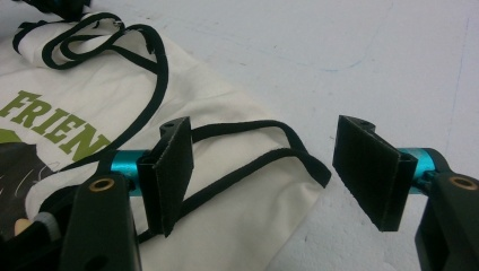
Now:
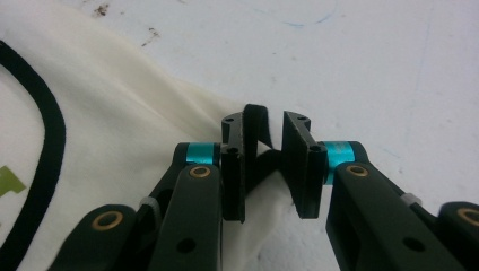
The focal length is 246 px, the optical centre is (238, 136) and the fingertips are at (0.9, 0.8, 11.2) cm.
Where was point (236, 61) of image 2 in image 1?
[284, 99]
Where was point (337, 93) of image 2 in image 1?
[371, 116]
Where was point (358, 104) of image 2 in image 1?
[392, 124]
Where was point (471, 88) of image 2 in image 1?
out of view
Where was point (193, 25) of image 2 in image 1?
[252, 78]
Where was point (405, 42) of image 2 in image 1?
[437, 74]
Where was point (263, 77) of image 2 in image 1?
[305, 108]
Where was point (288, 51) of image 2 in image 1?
[326, 89]
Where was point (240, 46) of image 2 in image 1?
[286, 89]
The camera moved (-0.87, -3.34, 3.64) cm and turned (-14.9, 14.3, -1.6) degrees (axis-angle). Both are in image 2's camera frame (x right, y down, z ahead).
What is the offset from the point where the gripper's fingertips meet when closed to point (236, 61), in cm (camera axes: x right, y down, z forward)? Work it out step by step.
Match in image 1: (284, 99)
Lens distortion: small
With the camera's turn undone = (284, 99) rotated by (14.9, -14.3, 1.6) degrees = (225, 31)
Shift in y = 31 − 61 = -30 px
Pixels from centre = 31 − 136 = -105 px
Depth = (focal length × move down − pixels from centre × move ahead) ÷ shift = (246 × (-3.34) − (-105) × 3.64) ÷ (-30) = (-821.64 − (-382.2)) ÷ (-30) = -439.44 ÷ (-30) = 14.6 cm
Right of the camera = (x − centre x) × depth ÷ focal length = (236 − 238) × 14.6 ÷ 246 = -0.1 cm
Down from the camera = (y − centre y) × depth ÷ focal length = (61 − 136) × 14.6 ÷ 246 = -4.5 cm
Offset = (right, down, depth) − fingertips = (-0.1, -4.5, 14.6) − (0.9, 0.8, 11.2) = (-1.0, -5.3, 3.4) cm
Between the fingers? no
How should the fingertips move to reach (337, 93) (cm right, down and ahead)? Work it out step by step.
Match in image 1: (371, 116)
Lens distortion: small
With the camera's turn undone = (371, 116) rotated by (14.9, -14.3, 1.6) degrees = (306, 57)
Shift in y = 57 − 93 = -36 px
Pixels from centre = 57 − 136 = -79 px
Depth = (focal length × move down − pixels from centre × move ahead) ÷ shift = (246 × (-3.34) − (-79) × 3.64) ÷ (-36) = (-821.64 − (-287.56)) ÷ (-36) = -534.08 ÷ (-36) = 14.8 cm
Right of the camera = (x − centre x) × depth ÷ focal length = (337 − 238) × 14.8 ÷ 246 = 6.0 cm
Down from the camera = (y − centre y) × depth ÷ focal length = (93 − 136) × 14.8 ÷ 246 = -2.6 cm
Offset = (right, down, depth) − fingertips = (6.0, -2.6, 14.8) − (0.9, 0.8, 11.2) = (5.1, -3.4, 3.6) cm
Between the fingers? no
